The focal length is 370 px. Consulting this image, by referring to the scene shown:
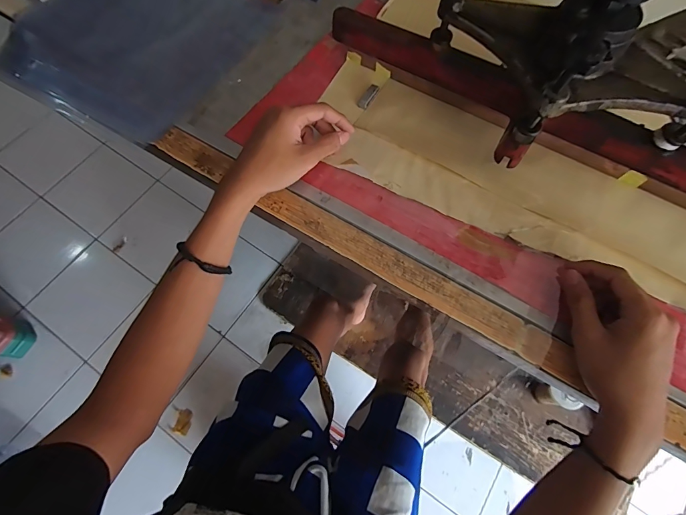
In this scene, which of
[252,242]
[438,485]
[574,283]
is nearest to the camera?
[574,283]

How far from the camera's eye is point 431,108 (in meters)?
0.436

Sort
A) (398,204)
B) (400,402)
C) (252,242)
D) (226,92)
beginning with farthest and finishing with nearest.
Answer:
1. (252,242)
2. (400,402)
3. (226,92)
4. (398,204)

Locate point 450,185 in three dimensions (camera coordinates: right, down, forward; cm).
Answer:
(11.8, -8.0, 40.1)

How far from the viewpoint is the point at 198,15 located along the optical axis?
18.99 inches

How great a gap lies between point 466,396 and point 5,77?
1238mm

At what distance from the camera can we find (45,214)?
1.331 metres

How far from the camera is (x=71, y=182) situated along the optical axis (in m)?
1.369

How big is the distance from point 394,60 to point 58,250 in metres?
1.431

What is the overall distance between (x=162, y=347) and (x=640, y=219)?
19.63 inches

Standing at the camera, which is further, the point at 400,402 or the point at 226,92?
the point at 400,402

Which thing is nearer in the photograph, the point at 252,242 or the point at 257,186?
the point at 257,186

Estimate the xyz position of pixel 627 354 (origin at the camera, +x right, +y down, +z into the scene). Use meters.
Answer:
(0.221, 0.074, 0.293)

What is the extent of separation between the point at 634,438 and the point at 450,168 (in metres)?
0.282

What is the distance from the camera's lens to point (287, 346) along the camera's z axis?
2.111ft

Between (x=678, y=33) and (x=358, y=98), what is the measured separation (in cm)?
32.0

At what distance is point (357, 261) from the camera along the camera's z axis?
1.223ft

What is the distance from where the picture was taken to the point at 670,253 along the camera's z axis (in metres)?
0.378

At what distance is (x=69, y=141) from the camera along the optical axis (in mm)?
1594

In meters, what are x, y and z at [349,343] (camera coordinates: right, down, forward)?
(0.022, 0.266, 1.184)

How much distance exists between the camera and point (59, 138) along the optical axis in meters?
1.549

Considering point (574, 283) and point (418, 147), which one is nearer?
point (574, 283)

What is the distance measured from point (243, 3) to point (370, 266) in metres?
0.415
